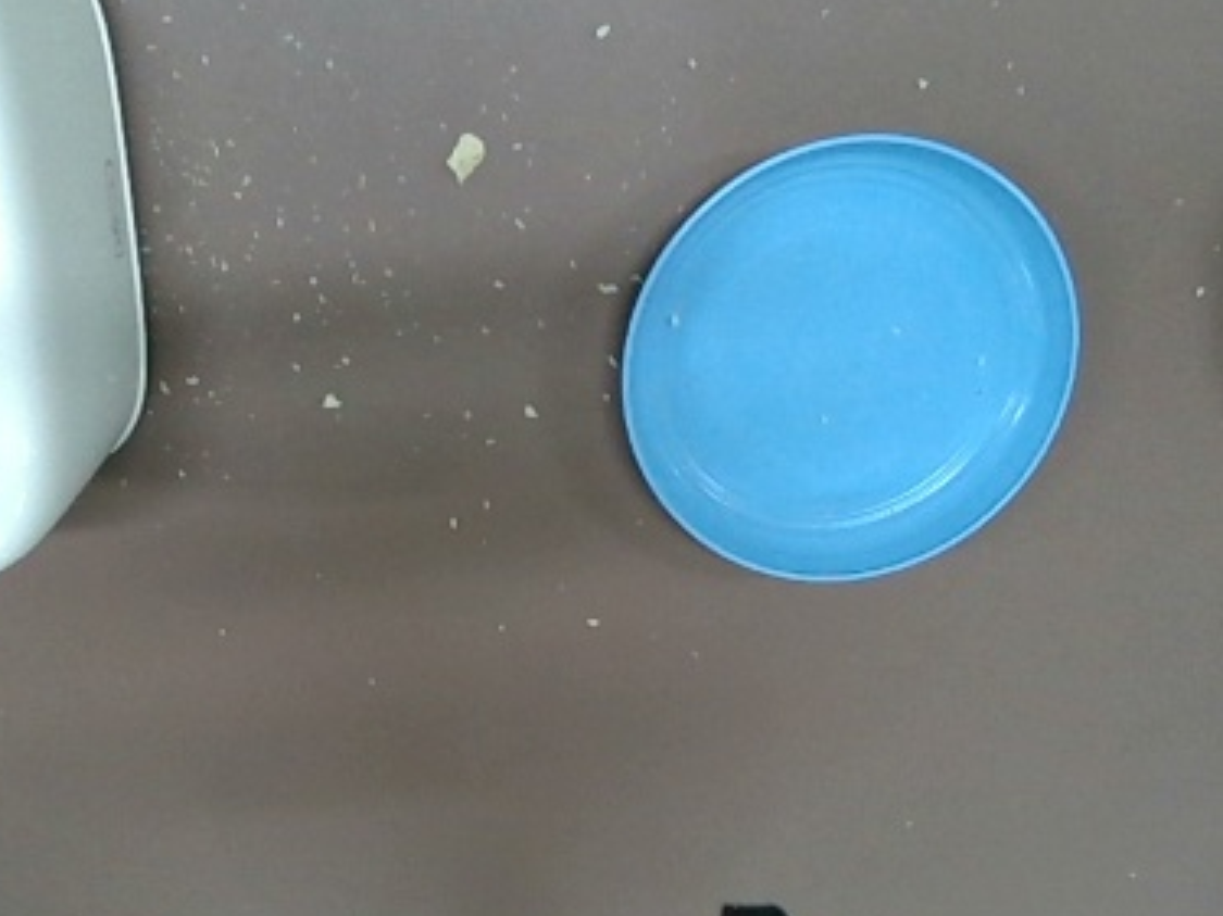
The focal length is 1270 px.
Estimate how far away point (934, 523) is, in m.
0.577
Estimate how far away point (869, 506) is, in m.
0.583
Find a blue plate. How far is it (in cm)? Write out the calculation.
Position in the image: (852, 343)
Edges: (624, 356), (1074, 356)
Size in the image = 1074 - 624 = 450 px
Physical size ~ 19.7 cm
Distance = focal length * physical size / size in the image = 1270 * 19.7 / 450 = 55.6 cm
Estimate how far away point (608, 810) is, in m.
0.639
